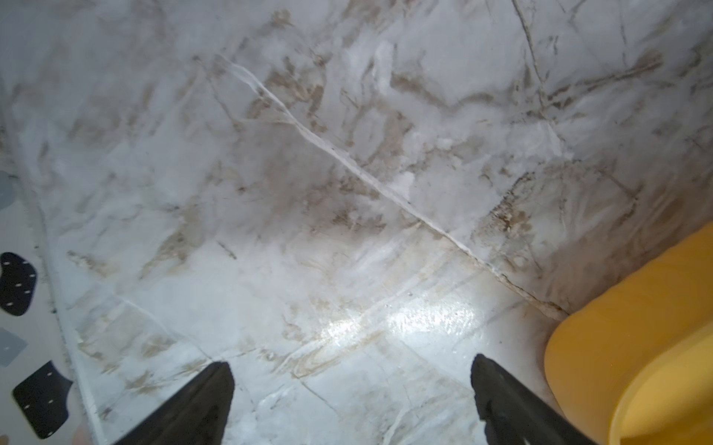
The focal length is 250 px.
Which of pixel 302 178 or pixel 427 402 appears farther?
pixel 427 402

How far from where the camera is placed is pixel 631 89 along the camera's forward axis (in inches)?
6.64

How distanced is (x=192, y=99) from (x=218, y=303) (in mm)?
132

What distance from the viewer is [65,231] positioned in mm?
175

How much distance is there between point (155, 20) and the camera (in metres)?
0.158

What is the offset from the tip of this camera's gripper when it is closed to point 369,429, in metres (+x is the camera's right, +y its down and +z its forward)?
(0.013, 0.096, 0.104)

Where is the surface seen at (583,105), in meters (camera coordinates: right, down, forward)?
(0.156, -0.080, 0.169)

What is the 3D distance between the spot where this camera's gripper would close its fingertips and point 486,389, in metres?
0.046

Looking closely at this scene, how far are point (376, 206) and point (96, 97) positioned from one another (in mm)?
196

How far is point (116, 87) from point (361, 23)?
163mm

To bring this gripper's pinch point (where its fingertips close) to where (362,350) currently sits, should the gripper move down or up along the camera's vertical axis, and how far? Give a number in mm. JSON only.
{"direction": "down", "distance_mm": 34}

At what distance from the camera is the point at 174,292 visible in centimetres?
18.2

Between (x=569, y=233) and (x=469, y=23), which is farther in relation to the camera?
(x=569, y=233)

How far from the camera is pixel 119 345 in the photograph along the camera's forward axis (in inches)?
7.36

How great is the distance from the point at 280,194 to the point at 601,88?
0.227 metres

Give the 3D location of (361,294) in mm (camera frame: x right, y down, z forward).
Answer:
(6, 43, 184)

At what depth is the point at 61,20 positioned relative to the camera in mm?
157

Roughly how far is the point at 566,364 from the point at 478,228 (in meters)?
0.102

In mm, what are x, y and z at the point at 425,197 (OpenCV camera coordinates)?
(51, -23, 175)

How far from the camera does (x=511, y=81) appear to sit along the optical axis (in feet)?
0.544

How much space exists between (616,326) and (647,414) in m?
0.119

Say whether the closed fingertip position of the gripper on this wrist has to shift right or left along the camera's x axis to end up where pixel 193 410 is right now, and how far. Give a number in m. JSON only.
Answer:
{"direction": "left", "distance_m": 0.046}

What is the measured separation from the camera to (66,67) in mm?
161

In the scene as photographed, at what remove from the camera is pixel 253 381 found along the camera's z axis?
192 mm

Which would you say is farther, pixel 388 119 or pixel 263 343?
pixel 263 343
